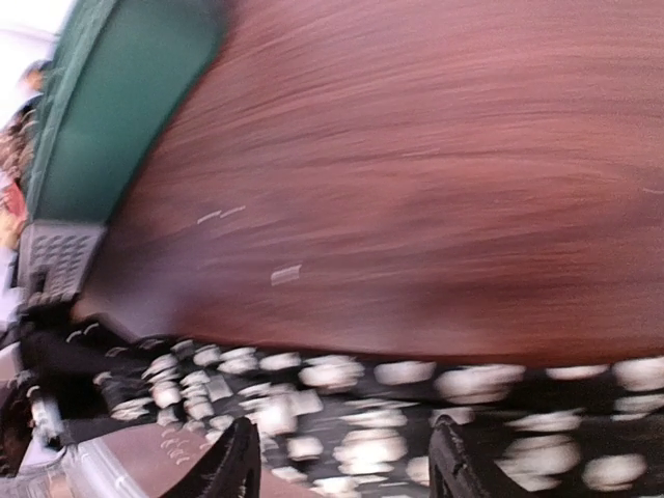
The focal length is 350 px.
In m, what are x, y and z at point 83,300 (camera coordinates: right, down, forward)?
(-0.318, 0.067, 0.359)

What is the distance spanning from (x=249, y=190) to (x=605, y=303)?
0.16m

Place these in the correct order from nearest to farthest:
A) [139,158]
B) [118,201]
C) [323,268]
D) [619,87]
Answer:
[619,87] < [323,268] < [139,158] < [118,201]

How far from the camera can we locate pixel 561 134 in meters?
0.09

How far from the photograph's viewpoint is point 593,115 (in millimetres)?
83

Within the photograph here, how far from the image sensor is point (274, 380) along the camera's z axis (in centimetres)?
14.6

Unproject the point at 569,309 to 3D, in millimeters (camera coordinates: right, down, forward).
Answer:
(69, 19, 88)

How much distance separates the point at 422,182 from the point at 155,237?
0.20m

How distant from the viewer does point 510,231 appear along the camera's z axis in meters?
0.10

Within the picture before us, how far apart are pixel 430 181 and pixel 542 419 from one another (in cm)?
8.7

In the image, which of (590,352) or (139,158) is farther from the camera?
(139,158)

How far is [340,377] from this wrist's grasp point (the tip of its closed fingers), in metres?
0.04

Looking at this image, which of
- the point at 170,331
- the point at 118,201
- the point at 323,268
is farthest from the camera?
the point at 118,201

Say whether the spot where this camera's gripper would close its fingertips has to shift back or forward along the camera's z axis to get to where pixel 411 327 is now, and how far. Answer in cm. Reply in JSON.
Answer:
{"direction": "forward", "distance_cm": 2.5}

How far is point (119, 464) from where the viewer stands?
0.998 feet

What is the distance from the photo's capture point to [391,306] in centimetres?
12.3

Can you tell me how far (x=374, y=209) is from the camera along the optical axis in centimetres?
12.9

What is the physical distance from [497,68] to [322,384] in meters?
0.14

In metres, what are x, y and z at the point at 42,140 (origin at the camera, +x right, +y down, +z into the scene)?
(-0.188, -0.068, 0.161)

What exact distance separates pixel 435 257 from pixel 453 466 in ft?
0.22

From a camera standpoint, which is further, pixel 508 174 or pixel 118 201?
pixel 118 201

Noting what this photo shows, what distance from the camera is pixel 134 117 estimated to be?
197mm

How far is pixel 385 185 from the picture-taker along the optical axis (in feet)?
0.41

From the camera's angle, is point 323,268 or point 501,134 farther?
point 323,268

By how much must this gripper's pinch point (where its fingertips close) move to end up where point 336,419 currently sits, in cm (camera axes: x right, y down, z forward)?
(-0.2, 1.3, 3.4)

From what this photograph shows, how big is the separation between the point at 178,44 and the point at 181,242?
0.402 feet

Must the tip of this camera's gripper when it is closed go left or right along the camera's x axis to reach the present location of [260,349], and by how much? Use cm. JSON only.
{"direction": "left", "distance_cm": 3.8}
